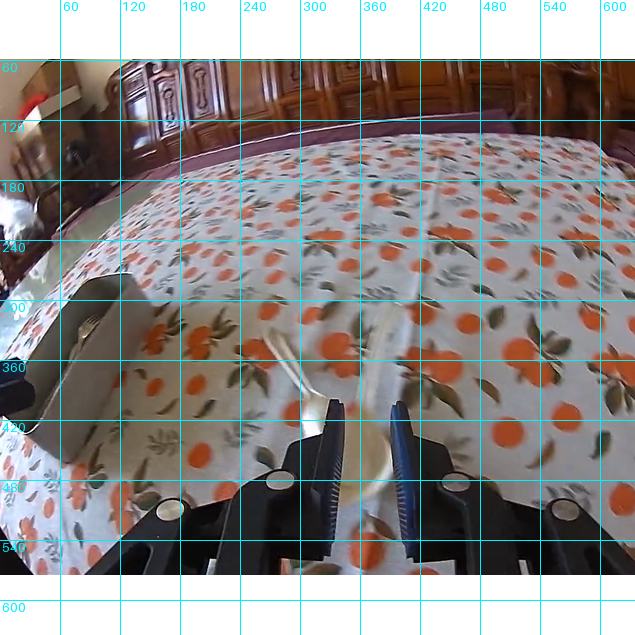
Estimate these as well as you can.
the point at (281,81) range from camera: 119.6 cm.
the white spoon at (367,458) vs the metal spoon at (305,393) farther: The metal spoon.
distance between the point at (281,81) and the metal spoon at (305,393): 137.2 cm.
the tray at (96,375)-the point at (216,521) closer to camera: The point at (216,521).
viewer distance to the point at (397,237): 35.9 cm.
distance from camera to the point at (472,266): 29.8 cm.
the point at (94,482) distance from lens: 24.0 cm.
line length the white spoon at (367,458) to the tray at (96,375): 26.5 cm.
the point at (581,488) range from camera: 14.3 cm.
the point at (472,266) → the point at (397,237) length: 9.1 cm.
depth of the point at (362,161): 54.6 cm.
